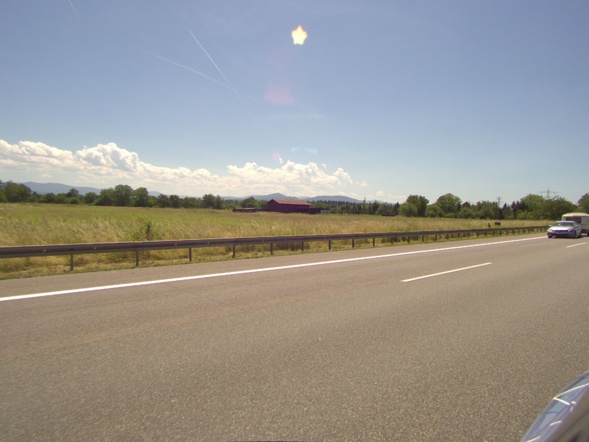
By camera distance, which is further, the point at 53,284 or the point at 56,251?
the point at 56,251

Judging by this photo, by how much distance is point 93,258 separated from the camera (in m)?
12.5

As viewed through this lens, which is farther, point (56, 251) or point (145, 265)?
point (145, 265)

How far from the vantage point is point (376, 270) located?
10.8 m

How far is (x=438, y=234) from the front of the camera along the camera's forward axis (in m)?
27.4

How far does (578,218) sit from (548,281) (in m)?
30.3

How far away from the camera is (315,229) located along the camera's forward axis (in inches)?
825

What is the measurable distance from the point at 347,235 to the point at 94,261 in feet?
39.5

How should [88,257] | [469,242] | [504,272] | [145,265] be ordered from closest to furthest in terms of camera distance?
1. [504,272]
2. [145,265]
3. [88,257]
4. [469,242]

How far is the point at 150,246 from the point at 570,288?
11411mm

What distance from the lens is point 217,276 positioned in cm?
947

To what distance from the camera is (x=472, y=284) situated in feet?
28.4

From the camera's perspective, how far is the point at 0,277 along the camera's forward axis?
8.82m

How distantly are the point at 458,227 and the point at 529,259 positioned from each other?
2068cm

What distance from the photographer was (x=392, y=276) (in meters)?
9.72

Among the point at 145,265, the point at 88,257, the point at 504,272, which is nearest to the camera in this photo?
the point at 504,272

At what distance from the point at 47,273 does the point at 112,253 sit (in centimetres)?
366

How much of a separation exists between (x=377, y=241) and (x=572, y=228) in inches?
731

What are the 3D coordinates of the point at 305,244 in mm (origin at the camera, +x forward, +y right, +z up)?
(20321, 589, -1237)

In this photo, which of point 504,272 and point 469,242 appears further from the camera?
point 469,242

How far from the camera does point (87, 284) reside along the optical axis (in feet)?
26.6

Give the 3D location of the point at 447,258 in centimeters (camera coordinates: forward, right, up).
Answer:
(1395, 563, -133)

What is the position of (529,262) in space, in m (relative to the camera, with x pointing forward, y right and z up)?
(12.97, 7.97, -1.35)
